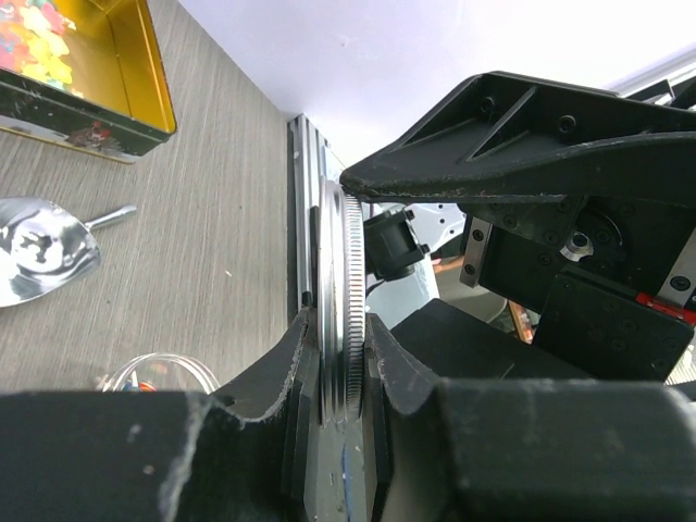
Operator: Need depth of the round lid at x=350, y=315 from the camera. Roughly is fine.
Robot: 11 cm
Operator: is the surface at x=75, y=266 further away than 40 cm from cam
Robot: nope
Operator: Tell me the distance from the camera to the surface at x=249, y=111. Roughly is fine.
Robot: 60 cm
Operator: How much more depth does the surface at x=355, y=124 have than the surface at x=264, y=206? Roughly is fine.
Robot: 25 cm
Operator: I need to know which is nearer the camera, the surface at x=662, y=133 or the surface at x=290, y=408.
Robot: the surface at x=290, y=408
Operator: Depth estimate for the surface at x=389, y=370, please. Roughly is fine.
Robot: 9 cm
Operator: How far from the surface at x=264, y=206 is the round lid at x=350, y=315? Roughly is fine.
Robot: 46 cm
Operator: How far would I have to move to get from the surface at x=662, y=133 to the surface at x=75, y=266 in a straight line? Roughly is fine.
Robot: 30 cm
